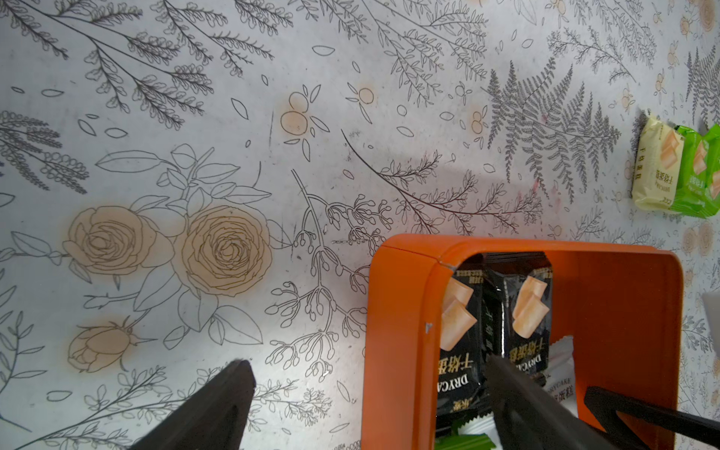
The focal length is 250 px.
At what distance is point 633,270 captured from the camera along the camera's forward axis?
0.564 ft

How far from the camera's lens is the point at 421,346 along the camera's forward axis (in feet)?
0.30

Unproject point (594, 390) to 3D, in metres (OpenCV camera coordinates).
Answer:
(0.174, 0.116, 0.189)

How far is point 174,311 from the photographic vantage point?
109mm

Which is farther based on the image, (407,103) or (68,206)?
(407,103)

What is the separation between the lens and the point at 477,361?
0.430 ft

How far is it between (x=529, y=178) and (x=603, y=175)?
0.09 m

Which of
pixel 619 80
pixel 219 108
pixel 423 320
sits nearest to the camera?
pixel 423 320

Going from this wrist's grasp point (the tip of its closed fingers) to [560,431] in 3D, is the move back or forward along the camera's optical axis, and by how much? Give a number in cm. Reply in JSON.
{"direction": "back", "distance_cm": 3.5}

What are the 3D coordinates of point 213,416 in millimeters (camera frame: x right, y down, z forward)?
(-44, 52, 73)

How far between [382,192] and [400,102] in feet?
0.16

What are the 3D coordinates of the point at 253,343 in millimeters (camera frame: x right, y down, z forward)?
(-52, 53, 121)

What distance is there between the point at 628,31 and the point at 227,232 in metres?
0.36

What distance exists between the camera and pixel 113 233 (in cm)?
10.1

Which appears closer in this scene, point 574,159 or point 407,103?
point 407,103

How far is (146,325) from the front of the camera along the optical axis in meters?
0.11

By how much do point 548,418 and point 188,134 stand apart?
0.510 ft

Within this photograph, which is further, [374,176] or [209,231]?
[374,176]

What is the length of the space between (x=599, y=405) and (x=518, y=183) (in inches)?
6.47

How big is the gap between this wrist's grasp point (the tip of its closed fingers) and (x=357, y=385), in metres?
0.06

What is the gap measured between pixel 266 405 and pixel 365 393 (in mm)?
51

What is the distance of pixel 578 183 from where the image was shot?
207 mm

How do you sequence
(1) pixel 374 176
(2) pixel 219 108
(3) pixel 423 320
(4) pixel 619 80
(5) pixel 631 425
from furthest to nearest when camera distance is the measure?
(4) pixel 619 80 → (5) pixel 631 425 → (1) pixel 374 176 → (2) pixel 219 108 → (3) pixel 423 320

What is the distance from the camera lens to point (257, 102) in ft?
0.39

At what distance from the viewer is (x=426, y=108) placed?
152 millimetres

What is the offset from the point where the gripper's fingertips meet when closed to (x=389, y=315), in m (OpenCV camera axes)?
(0.012, -0.012, 0.019)

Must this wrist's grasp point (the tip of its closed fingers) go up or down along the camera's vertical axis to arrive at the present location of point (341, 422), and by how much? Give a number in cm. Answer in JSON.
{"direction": "down", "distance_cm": 5.1}
